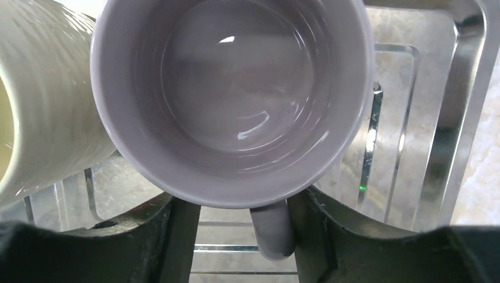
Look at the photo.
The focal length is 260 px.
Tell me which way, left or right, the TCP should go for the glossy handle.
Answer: In this image, the glossy handle sits on the gripper's right.
